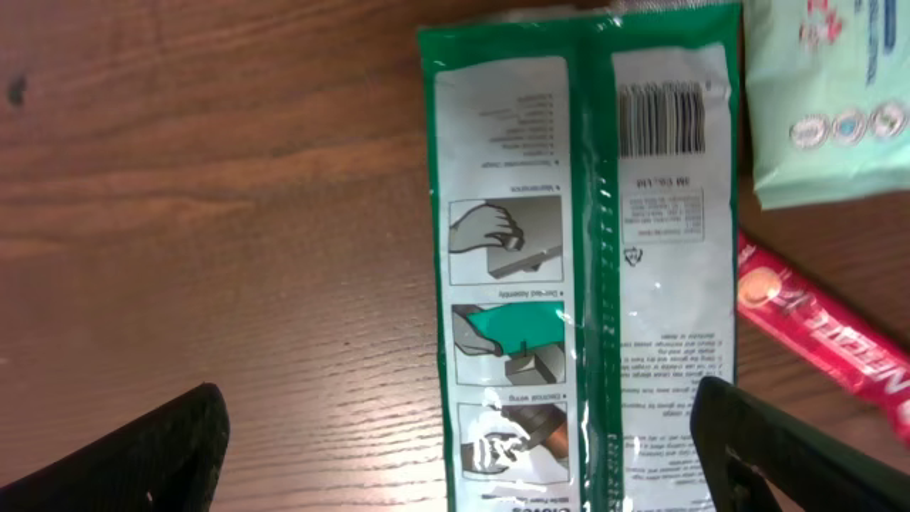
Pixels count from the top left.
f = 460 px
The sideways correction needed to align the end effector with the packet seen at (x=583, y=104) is 0.06 m to the right.
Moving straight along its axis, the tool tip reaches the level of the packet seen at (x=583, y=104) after 0.14 m.
